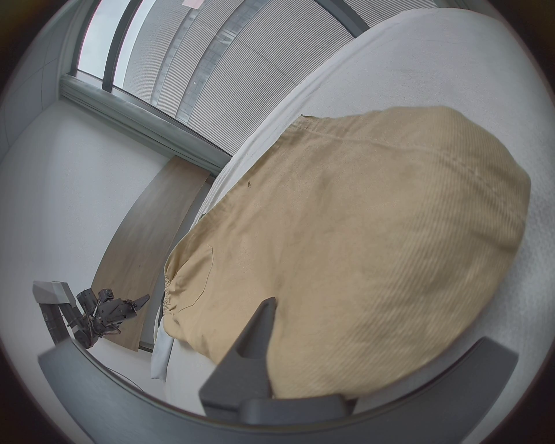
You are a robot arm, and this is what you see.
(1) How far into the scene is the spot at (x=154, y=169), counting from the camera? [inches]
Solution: Approximately 41.6 in.
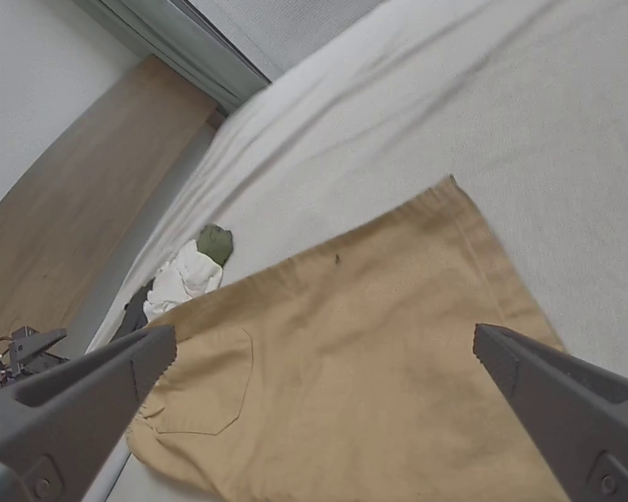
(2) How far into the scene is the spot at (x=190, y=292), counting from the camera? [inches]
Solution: Approximately 20.1 in.
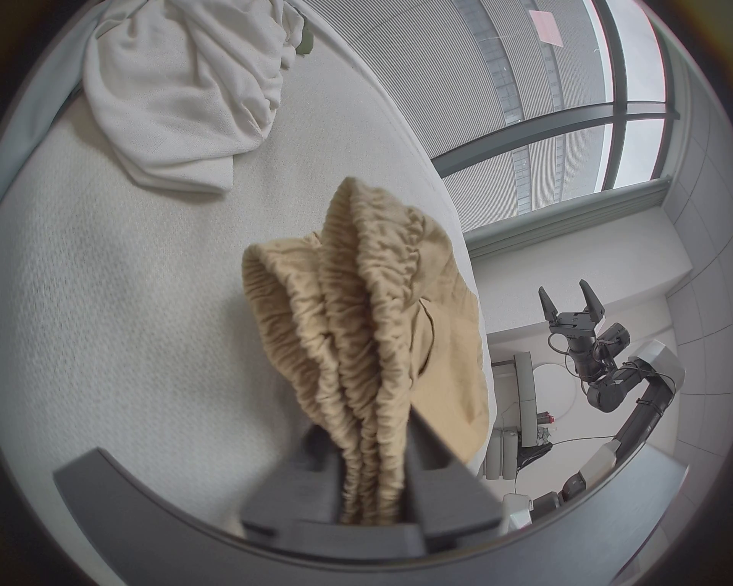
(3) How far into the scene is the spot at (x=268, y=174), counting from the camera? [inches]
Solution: Approximately 3.5 in.
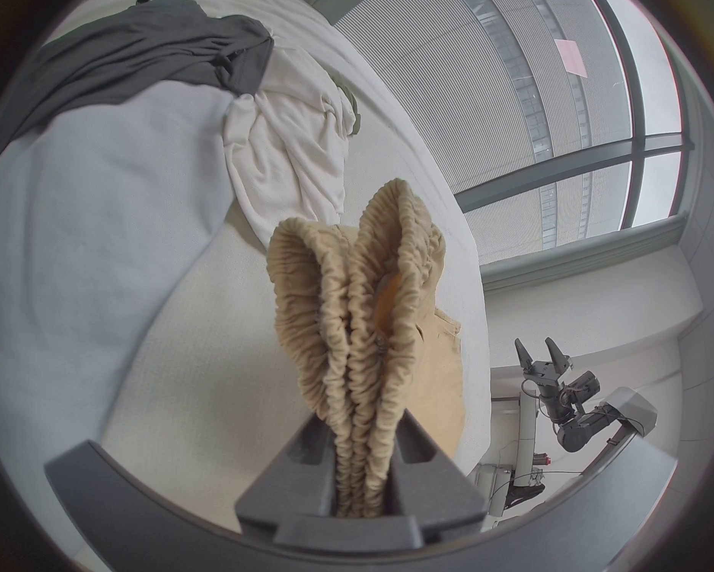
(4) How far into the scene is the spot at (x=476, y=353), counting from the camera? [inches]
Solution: Approximately 24.4 in.
